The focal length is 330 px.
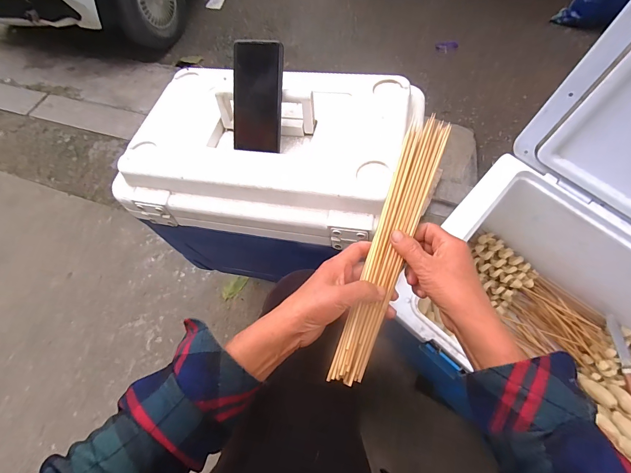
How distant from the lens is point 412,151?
1.280ft

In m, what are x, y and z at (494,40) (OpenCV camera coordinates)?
(0.784, -0.857, 1.397)

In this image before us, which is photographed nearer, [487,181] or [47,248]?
[487,181]

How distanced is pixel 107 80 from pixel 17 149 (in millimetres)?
431

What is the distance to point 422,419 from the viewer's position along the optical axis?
0.757 metres

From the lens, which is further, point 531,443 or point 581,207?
point 581,207

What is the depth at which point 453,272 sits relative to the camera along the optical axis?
312 mm

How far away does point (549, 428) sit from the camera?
9.75 inches

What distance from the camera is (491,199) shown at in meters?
0.554

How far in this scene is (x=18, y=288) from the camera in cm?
105.8

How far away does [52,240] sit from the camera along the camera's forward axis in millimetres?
1107

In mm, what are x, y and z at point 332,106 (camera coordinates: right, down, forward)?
(28, -209, 523)

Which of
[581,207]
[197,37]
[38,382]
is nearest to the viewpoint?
[581,207]

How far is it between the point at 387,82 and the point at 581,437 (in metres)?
0.501

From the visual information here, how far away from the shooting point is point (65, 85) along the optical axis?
4.613 ft

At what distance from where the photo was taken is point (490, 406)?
28.1 centimetres

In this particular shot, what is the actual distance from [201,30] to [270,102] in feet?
5.002

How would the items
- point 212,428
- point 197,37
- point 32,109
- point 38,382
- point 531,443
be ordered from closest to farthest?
1. point 531,443
2. point 212,428
3. point 38,382
4. point 32,109
5. point 197,37

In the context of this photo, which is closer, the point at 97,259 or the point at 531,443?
the point at 531,443

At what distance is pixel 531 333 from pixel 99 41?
1874mm

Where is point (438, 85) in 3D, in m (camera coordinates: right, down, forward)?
(0.545, -0.671, 1.428)

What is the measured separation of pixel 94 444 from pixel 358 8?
6.161 feet

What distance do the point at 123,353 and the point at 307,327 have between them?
2.694ft
